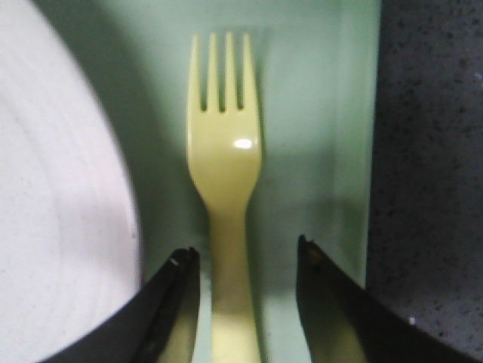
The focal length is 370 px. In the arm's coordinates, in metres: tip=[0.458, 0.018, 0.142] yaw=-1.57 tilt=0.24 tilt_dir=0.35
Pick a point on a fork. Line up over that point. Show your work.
Fork: at (223, 147)
Spot straight below the gripper: (252, 251)
Offset right in the picture ≈ -0.009 m
Offset up in the picture ≈ 0.039 m
Picture right, in the arm's axes = (cos(yaw), sin(yaw)) = (cos(-1.57), sin(-1.57)) = (0.001, -1.000)
Picture up, in the arm's axes = (-sin(yaw), cos(yaw)) = (1.000, 0.001)
Move = offset right × picture right + offset up × picture up = -0.009 × (0.001, -1.000) + 0.039 × (1.000, 0.001) = (0.039, 0.009) m
Goal = tip + move = (0.458, 0.018) + (0.039, 0.009) = (0.497, 0.027) m
Distance to move = √(0.039² + 0.009²) = 0.040 m
Lined up before moving (within 0.02 m)? 0.040 ≥ 0.02, so no
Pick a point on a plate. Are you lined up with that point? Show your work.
Plate: at (69, 246)
Spot straight below the gripper: (252, 251)
Offset right in the picture ≈ -0.069 m
Offset up in the picture ≈ 0.002 m
Picture right, in the arm's axes = (cos(yaw), sin(yaw)) = (cos(-1.57), sin(-1.57)) = (0.001, -1.000)
Picture up, in the arm's axes = (-sin(yaw), cos(yaw)) = (1.000, 0.001)
Move = offset right × picture right + offset up × picture up = -0.069 × (0.001, -1.000) + 0.002 × (1.000, 0.001) = (0.002, 0.069) m
Goal = tip + move = (0.458, 0.018) + (0.002, 0.069) = (0.460, 0.087) m
Distance to move = √(0.002² + 0.069²) = 0.069 m
Lined up (within 0.02 m)? 0.069 ≥ 0.02, so no
